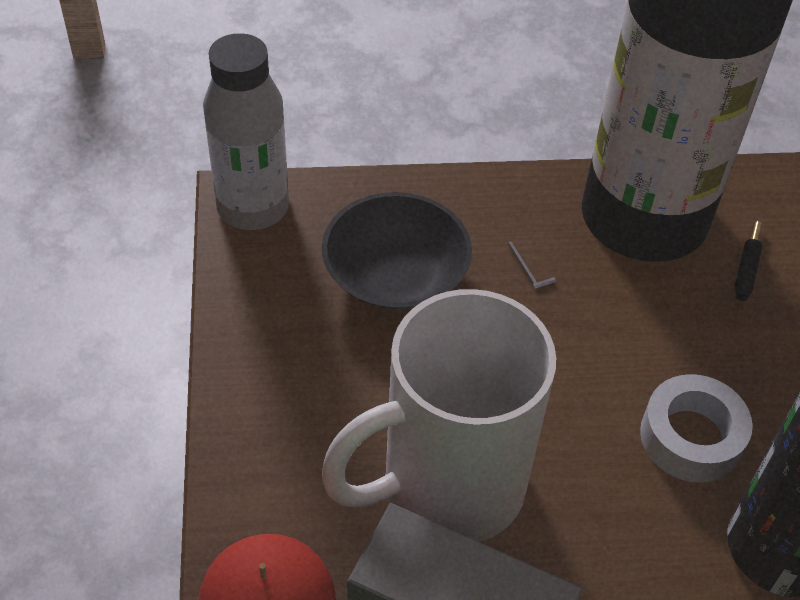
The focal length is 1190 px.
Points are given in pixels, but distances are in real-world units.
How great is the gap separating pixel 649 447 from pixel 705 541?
0.175 feet

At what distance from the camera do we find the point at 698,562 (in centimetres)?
56.4

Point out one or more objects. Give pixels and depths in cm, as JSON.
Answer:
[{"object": "bowl", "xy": [396, 249], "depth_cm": 67.2}, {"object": "mug", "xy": [462, 377], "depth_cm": 57.2}]

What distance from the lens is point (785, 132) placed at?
1846mm

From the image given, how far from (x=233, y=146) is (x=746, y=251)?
0.294 metres

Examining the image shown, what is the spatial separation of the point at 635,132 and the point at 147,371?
104.1 cm

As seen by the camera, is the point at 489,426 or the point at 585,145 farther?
the point at 585,145

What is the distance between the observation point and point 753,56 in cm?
56.4

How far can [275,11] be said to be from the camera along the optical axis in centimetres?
198.5

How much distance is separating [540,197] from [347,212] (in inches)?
4.76

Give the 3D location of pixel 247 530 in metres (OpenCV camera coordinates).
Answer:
(-0.073, 0.110, 0.567)

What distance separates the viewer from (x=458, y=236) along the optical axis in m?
0.661

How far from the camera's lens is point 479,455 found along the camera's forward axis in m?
0.500

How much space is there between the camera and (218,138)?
0.630 metres

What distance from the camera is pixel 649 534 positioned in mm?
573

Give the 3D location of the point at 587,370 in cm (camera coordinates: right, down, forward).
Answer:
(10.0, 3.7, 63.0)

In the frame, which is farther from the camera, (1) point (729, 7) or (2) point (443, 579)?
(1) point (729, 7)
